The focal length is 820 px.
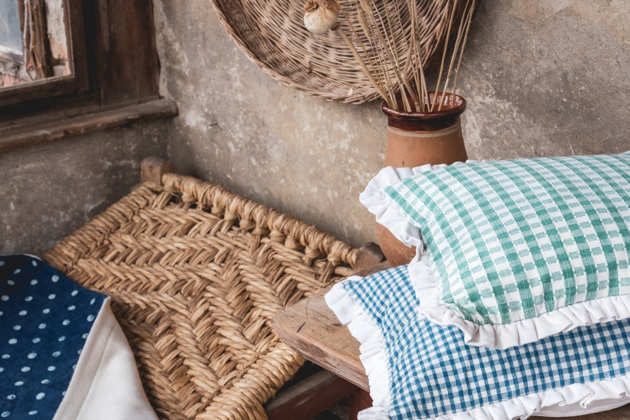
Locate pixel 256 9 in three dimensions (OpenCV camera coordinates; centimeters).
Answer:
(-14, -48, 197)

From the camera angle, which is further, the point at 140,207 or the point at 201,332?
the point at 140,207

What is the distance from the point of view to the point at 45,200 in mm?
2288

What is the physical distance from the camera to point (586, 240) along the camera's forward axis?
2.96 feet

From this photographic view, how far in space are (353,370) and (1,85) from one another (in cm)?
204

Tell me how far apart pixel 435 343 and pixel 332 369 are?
0.25 metres

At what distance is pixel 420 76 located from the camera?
1299 millimetres

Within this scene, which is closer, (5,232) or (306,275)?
(306,275)

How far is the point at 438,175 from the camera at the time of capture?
1.07m

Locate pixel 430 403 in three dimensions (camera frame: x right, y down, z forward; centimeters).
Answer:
(13, 22, 91)

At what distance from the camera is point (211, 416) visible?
5.20ft

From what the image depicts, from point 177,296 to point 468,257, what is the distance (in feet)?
3.70

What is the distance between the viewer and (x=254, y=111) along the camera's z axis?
2.18m

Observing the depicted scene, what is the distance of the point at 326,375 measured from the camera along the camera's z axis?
1.72 meters

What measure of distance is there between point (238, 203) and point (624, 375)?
51.4 inches

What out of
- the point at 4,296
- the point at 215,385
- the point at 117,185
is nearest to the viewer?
the point at 215,385

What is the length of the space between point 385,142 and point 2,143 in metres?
1.01

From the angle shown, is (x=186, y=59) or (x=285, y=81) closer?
(x=285, y=81)

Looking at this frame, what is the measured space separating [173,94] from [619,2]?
1.43 metres

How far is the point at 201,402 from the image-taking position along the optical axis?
1.64m

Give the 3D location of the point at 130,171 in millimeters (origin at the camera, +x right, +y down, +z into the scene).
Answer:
(-538, -113, 2438)

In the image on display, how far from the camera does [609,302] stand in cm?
89

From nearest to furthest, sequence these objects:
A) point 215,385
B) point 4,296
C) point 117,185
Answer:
point 215,385
point 4,296
point 117,185
